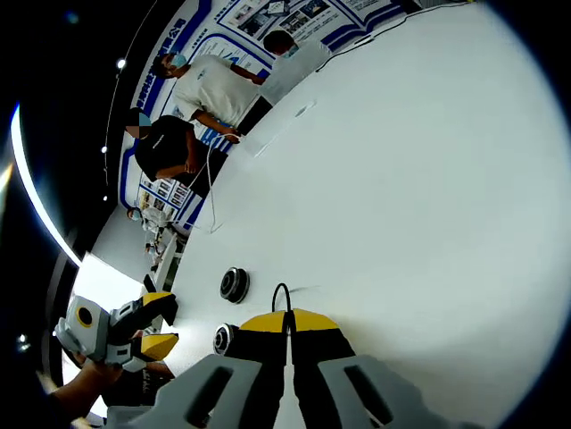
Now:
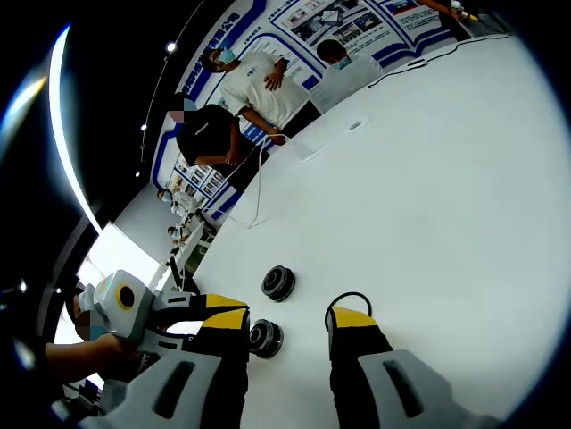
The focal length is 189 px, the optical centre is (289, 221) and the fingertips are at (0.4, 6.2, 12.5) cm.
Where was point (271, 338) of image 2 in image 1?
[231, 342]
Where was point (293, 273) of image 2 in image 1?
[246, 272]
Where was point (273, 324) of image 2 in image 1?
[233, 327]
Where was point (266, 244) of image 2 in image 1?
[224, 247]
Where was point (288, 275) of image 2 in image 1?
[241, 276]
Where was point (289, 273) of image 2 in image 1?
[241, 274]
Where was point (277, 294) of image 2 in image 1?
[234, 296]
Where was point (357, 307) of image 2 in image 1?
[315, 309]
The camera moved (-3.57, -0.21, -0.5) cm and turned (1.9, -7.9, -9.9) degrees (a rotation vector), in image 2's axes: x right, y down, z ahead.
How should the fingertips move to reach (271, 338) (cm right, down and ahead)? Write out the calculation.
Same point in image 1: (231, 342)
Lens distortion: too large to triangulate
Estimated depth ≈ 15.8 cm
Right of the camera ≈ -1.7 cm
Down from the camera ≈ 11.3 cm
From the fingertips = (right, down, depth) − fingertips = (-1.7, 11.3, 15.8) − (0.4, 6.2, 12.5) = (-2.1, 5.1, 3.3) cm
Between the fingers? no
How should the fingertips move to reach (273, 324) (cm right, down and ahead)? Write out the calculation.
Same point in image 1: (233, 327)
Lens distortion: too large to triangulate
Estimated depth ≈ 17.3 cm
Right of the camera ≈ -1.6 cm
Down from the camera ≈ 10.6 cm
From the fingertips = (right, down, depth) − fingertips = (-1.6, 10.6, 17.3) − (0.4, 6.2, 12.5) = (-2.0, 4.4, 4.8) cm
Between the fingers? no
